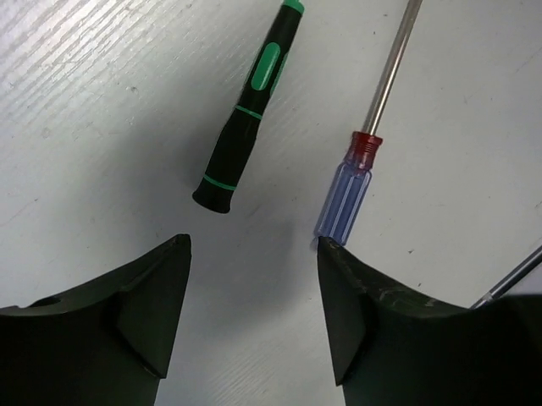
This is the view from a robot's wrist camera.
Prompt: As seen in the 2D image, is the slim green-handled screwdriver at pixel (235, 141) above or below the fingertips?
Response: above

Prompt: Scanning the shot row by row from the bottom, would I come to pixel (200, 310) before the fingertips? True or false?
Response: true

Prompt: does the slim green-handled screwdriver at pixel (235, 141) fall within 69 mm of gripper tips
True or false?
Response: true

